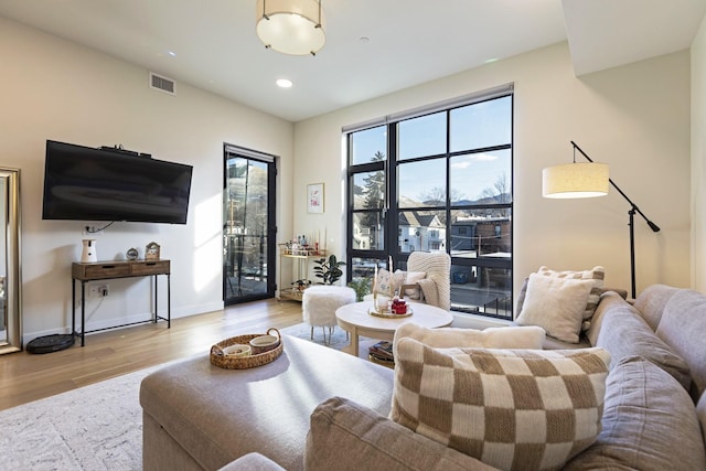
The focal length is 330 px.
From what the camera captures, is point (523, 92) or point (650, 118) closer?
point (650, 118)

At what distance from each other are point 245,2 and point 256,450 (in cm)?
313

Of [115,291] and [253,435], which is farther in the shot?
[115,291]

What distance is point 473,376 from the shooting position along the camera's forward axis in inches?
25.7

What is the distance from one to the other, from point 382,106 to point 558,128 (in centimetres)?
220

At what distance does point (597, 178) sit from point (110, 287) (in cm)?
464

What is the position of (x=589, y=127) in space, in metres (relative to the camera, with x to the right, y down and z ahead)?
(2.19, -1.00, 3.10)

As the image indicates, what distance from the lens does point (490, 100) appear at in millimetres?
3811

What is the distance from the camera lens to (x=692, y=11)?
7.23 feet

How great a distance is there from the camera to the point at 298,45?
250cm

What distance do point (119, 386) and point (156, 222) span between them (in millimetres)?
2013

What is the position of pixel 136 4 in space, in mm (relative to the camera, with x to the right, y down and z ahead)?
(-1799, -1914, 2775)

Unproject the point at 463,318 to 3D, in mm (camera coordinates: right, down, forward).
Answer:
(1277, 953, 3852)

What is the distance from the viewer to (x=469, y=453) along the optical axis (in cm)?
62

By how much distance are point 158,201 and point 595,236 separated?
4.53 m

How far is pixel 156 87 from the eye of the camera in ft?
13.1

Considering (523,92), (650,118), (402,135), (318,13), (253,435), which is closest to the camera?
(253,435)

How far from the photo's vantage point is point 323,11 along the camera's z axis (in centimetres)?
276

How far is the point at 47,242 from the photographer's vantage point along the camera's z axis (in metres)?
3.26

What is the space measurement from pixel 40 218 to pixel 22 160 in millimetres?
553

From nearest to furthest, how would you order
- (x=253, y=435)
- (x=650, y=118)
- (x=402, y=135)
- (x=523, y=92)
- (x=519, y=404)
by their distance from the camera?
(x=519, y=404)
(x=253, y=435)
(x=650, y=118)
(x=523, y=92)
(x=402, y=135)

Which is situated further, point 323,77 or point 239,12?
point 323,77

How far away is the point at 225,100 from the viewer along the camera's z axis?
15.5 feet
